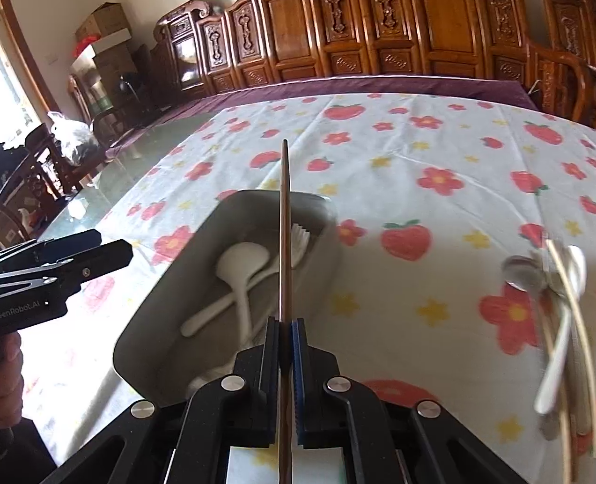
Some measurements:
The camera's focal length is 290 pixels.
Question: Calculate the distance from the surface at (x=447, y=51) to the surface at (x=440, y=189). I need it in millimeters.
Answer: 986 millimeters

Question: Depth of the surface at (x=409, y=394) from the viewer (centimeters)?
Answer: 16.6 centimeters

